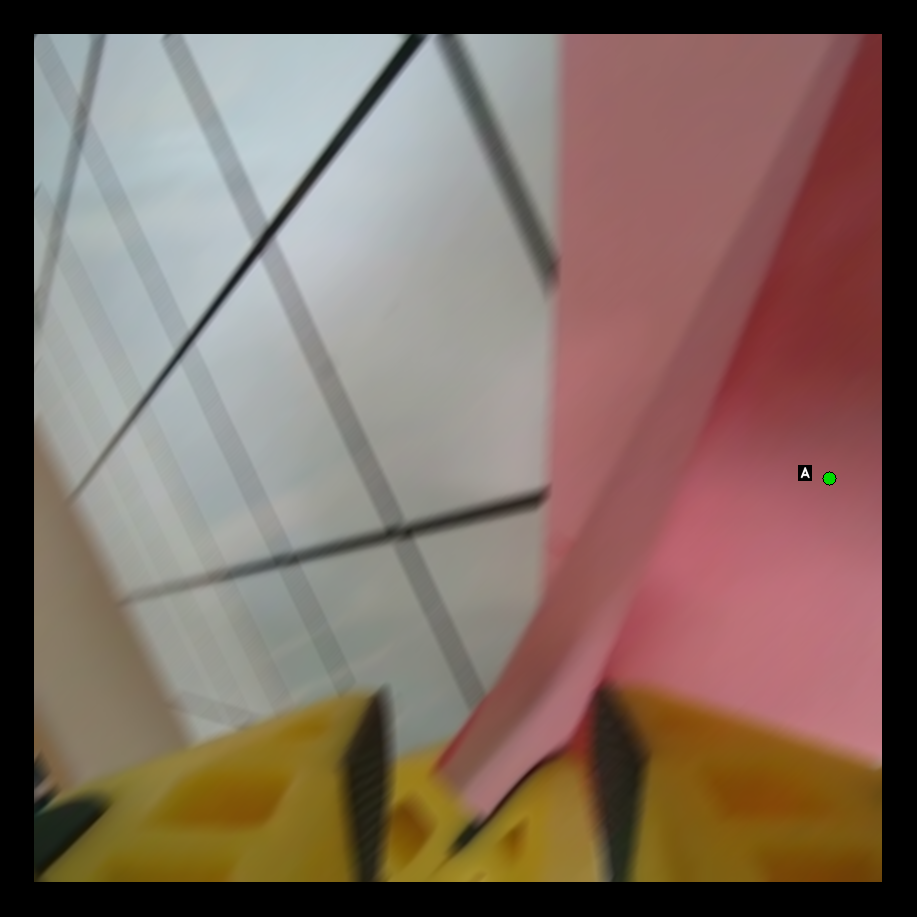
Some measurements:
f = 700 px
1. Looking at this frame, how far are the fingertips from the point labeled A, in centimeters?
~7 centimetres
